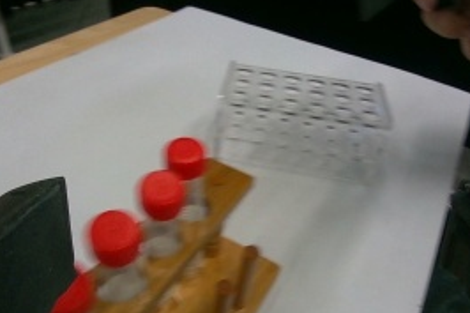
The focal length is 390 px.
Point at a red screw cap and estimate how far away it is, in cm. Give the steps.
Location: (161, 186)
Edges: (162, 170), (162, 220)
Apparent size = 220 - 170 = 50 px
Physical size ≈ 2.2 cm
Distance = focal length * physical size / apparent size = 390 * 2.2 / 50 = 17.2 cm
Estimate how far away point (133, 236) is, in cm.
14.4
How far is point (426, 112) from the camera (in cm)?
49.5
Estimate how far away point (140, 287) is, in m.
0.176
